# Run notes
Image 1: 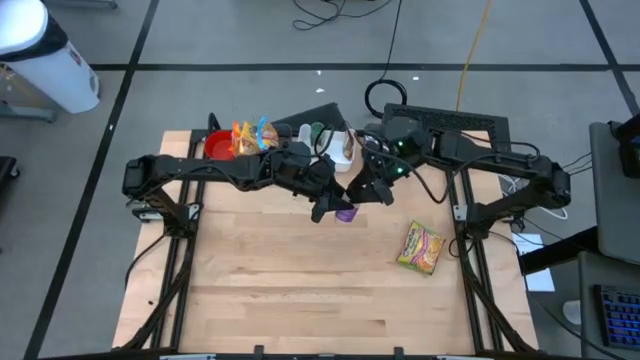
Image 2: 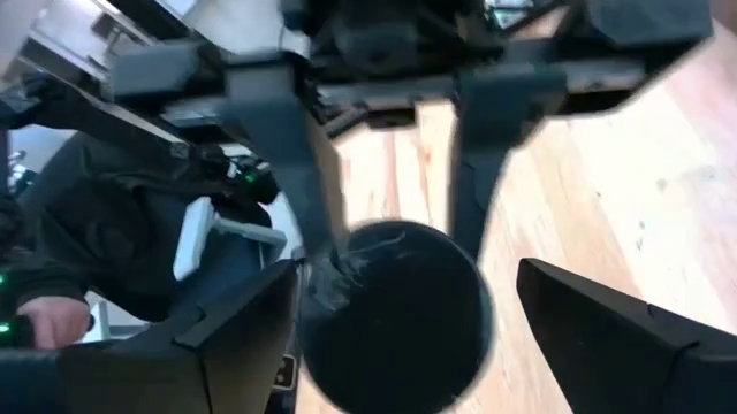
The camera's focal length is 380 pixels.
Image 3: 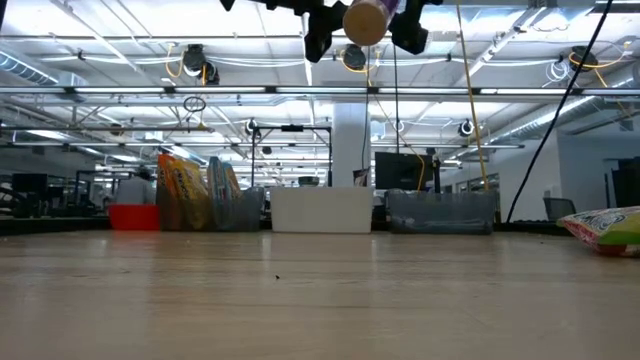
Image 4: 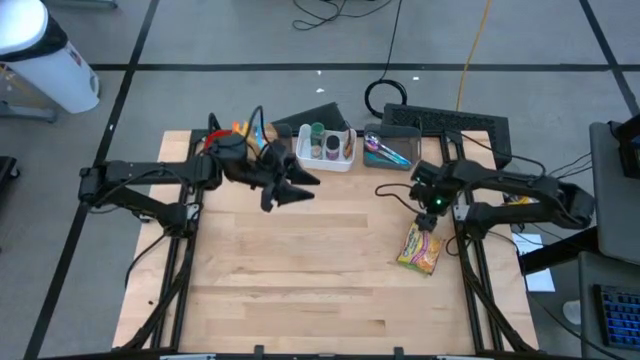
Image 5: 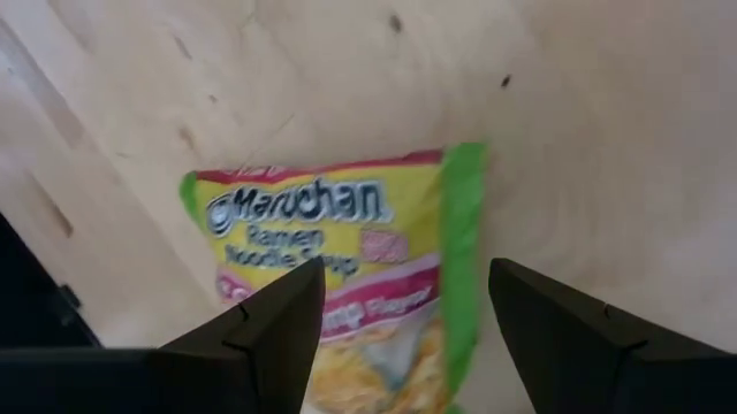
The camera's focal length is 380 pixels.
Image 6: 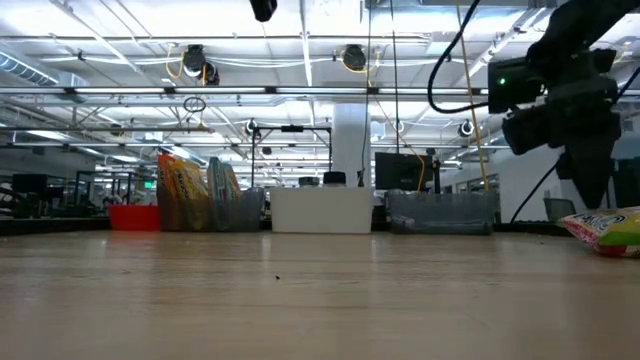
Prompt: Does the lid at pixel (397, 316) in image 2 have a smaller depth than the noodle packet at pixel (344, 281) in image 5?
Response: yes

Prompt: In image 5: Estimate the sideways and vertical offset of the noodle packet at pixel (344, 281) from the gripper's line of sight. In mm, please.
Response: 20 mm to the left, 17 mm down

